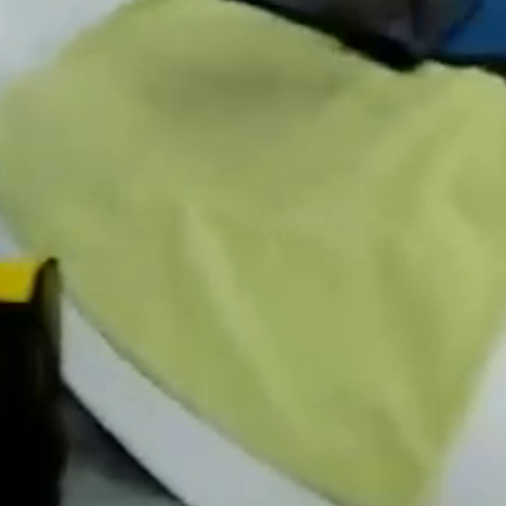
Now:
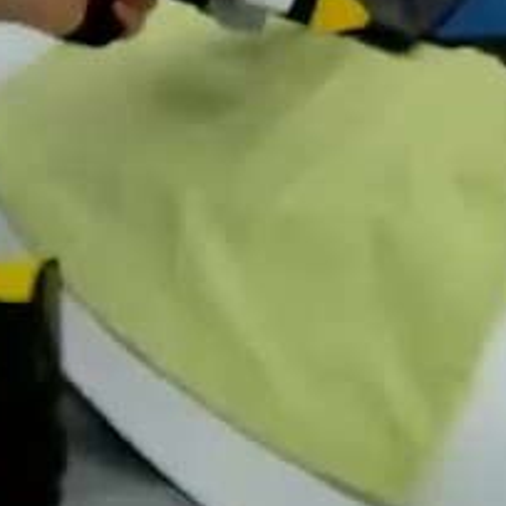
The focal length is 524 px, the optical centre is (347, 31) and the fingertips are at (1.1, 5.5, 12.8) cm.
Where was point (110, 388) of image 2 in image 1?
[110, 398]
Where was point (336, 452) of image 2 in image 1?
[336, 469]
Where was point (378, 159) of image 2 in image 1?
[382, 180]
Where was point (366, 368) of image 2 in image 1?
[367, 385]
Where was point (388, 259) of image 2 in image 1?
[391, 278]
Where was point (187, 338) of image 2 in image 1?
[189, 351]
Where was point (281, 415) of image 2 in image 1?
[283, 431]
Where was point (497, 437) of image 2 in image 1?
[497, 454]
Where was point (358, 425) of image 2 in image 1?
[359, 442]
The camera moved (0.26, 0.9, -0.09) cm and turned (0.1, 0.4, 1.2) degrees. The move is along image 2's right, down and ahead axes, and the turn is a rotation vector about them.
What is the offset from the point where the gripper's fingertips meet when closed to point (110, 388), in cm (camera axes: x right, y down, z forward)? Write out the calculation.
Match in image 1: (110, 398)
Lens distortion: too large to triangulate
Depth: about 16.6 cm
Right of the camera: about -10.0 cm
Down from the camera: about 15.1 cm
From the fingertips = (right, down, depth) - fingertips = (-10.0, 15.1, 16.6) - (1.1, 5.5, 12.8) = (-11.1, 9.6, 3.8) cm
Is that point where the fingertips would close? no
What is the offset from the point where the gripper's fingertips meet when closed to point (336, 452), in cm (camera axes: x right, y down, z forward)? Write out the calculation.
Match in image 1: (336, 469)
Lens distortion: too large to triangulate
Depth: about 14.2 cm
Right of the camera: about -0.4 cm
Down from the camera: about 15.0 cm
From the fingertips = (right, down, depth) - fingertips = (-0.4, 15.0, 14.2) - (1.1, 5.5, 12.8) = (-1.5, 9.5, 1.4) cm
Is that point where the fingertips would close? no
